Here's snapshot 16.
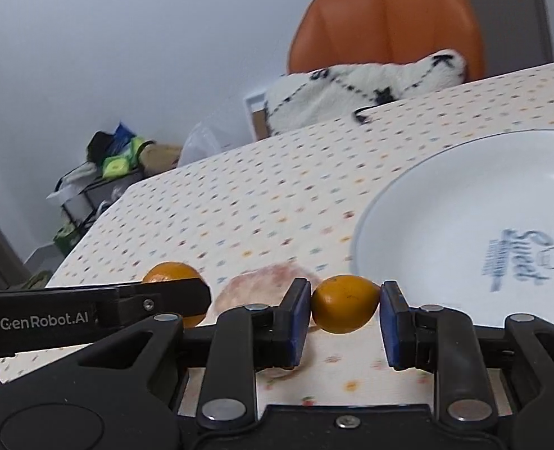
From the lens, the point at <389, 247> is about 10.1 inches away.
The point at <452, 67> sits 28.7 inches from the camera.
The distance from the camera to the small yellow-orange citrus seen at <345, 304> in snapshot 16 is 5.3 inches.
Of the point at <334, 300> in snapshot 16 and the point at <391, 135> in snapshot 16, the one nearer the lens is the point at <334, 300> in snapshot 16.
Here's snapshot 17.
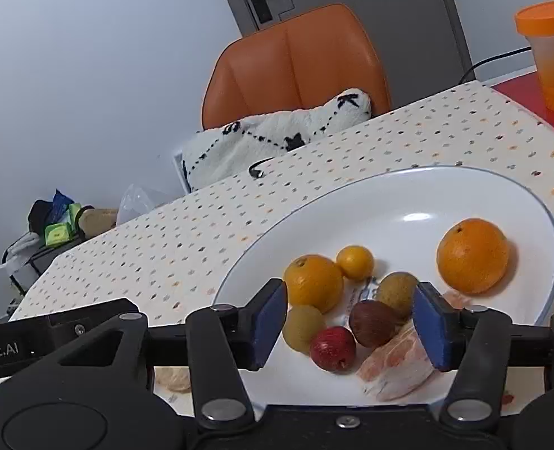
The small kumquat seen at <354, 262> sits 10.2 inches from the camera.
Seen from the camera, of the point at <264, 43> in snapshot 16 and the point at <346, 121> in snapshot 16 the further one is the point at <264, 43> in snapshot 16.
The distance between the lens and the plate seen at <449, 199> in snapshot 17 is 10.6 inches.
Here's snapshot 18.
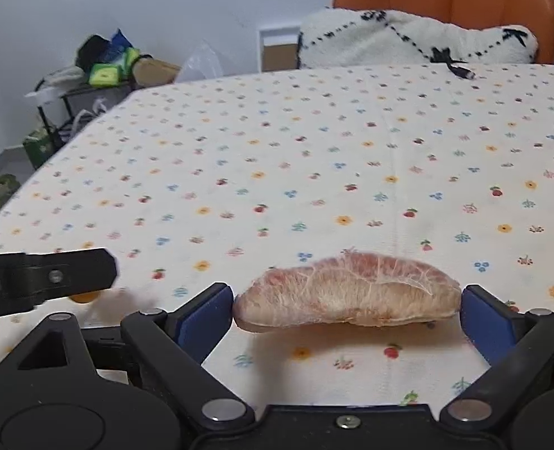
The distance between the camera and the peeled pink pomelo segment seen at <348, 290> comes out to 5.2 inches.
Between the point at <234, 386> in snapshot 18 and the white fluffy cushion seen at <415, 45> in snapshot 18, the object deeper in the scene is the white fluffy cushion seen at <415, 45> in snapshot 18.
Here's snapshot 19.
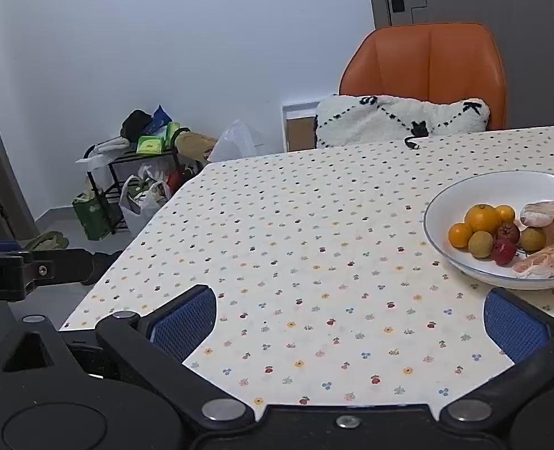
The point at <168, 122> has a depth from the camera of 83.3 inches.
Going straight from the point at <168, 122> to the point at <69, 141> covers 32.3 inches.
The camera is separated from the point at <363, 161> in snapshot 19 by 26.1 inches.
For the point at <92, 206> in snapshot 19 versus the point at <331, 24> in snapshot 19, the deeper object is the point at <92, 206> in snapshot 19.
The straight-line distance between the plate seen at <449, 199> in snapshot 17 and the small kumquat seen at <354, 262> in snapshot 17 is 3.1 inches.
